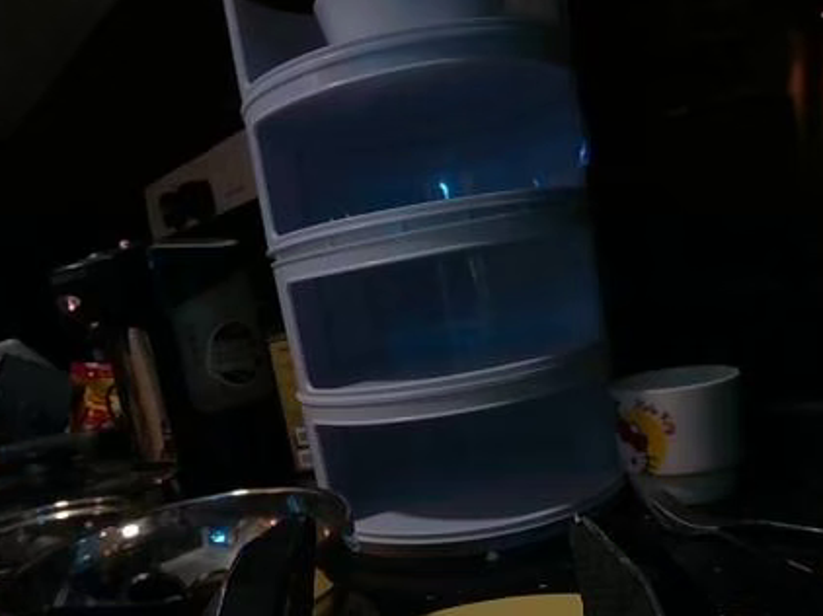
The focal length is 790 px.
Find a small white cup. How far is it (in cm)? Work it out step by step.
Pixel: (677, 412)
Opposite edges: (619, 434), (738, 434)
Size in pixels = 738 - 619 = 119 px
True size ≈ 7.4 cm
Depth = focal length * true size / size in pixels = 790 * 7.4 / 119 = 49.1 cm
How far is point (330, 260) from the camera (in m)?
0.508
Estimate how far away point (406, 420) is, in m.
0.501
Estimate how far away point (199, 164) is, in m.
1.023
